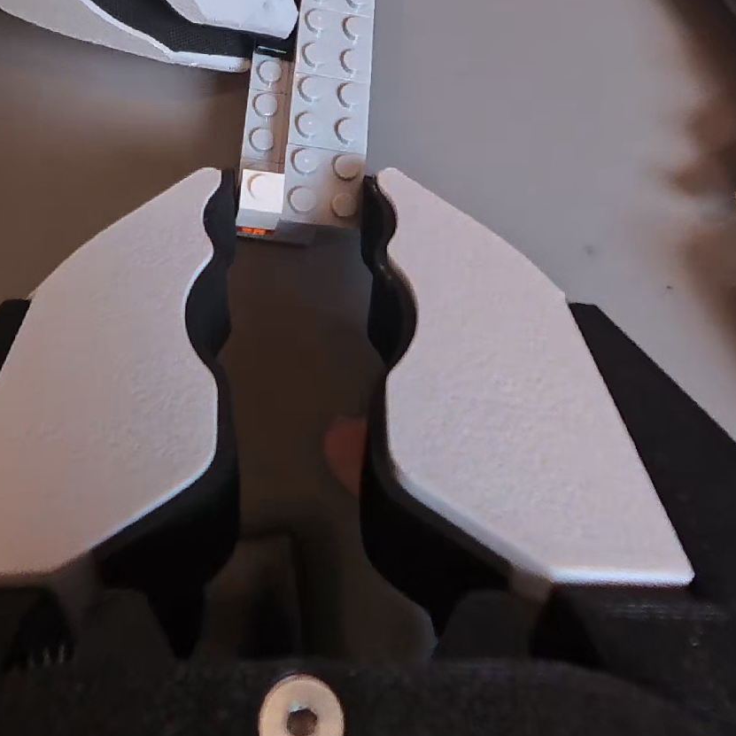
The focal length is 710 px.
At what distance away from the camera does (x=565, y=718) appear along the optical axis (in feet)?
0.19

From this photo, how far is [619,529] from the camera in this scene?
0.07 meters

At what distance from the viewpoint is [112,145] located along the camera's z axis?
0.593 ft

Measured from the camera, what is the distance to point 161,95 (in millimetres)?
174

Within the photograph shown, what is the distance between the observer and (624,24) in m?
0.13

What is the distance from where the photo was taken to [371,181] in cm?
12.0
